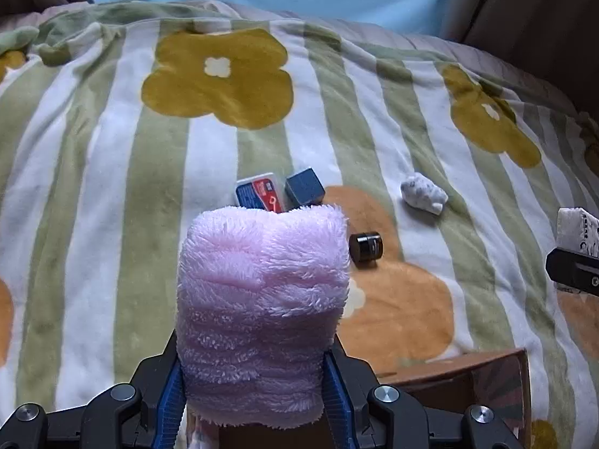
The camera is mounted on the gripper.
Q: how far away is the fluffy pink cloth @ [262, 281] from the camera in this shot
A: 0.092m
Q: Would the fluffy pink cloth @ [262, 281] go between two walls 0.1m apart? (yes/no)
A: yes
